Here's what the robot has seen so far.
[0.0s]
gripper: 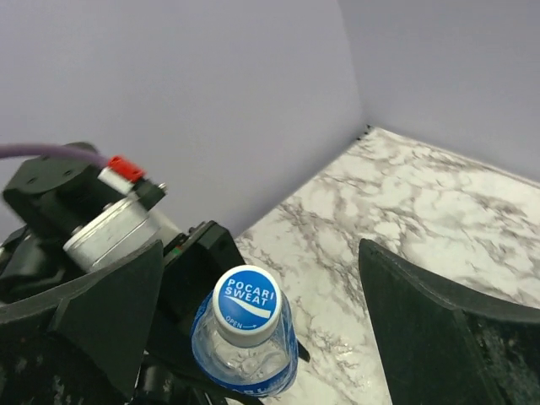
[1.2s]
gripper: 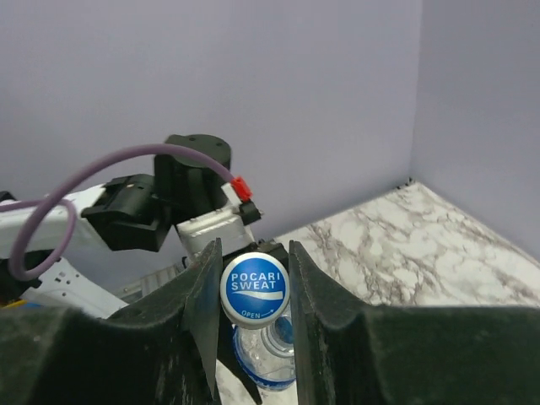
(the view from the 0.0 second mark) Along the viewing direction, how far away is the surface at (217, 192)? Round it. 79cm
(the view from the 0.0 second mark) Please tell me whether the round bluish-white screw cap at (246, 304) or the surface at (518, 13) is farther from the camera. The surface at (518, 13)
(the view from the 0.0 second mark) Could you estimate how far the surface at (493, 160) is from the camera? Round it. 70cm
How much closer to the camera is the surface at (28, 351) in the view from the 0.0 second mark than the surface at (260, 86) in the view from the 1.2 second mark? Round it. 63cm
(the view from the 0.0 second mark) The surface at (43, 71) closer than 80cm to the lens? Yes
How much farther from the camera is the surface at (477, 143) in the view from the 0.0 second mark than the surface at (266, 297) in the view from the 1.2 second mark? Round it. 58cm
